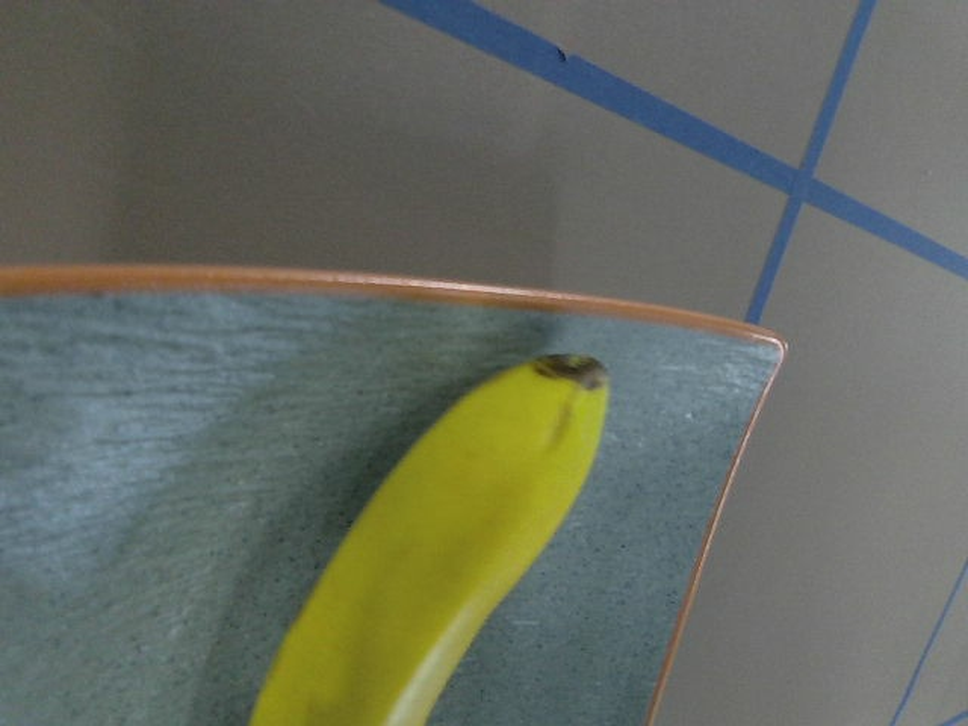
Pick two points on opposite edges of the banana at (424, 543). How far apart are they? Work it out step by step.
Actual span ~ 3.5 cm
Opposite edges: (368, 505), (503, 597)
Apparent span = sqrt((503 - 368)**2 + (597 - 505)**2) = 163 px
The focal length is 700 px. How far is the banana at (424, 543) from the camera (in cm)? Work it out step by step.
Distance = focal length * actual span / apparent span = 700 * 3.5 / 163 = 15.0 cm
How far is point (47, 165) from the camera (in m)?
0.147
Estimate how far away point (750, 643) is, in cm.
40.1
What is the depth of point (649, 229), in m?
0.248
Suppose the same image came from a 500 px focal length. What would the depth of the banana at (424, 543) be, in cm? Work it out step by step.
Distance = focal length * actual span / apparent span = 500 * 3.5 / 163 = 10.7 cm
